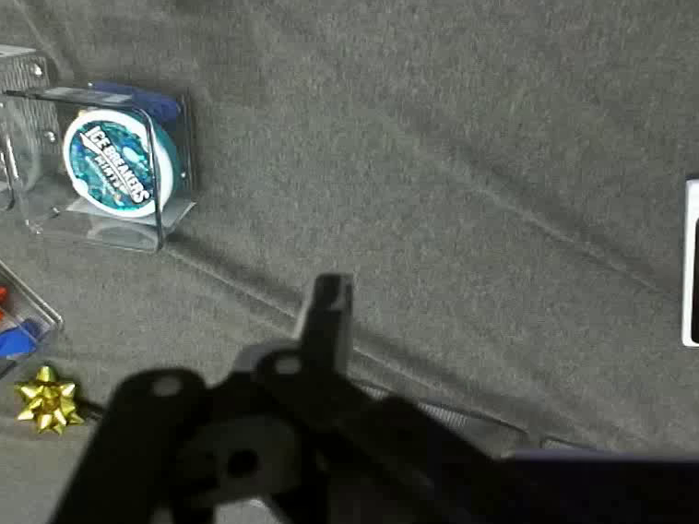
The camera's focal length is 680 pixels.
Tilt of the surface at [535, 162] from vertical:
90 deg
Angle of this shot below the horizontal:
57 deg
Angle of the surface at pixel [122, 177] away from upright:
87 deg
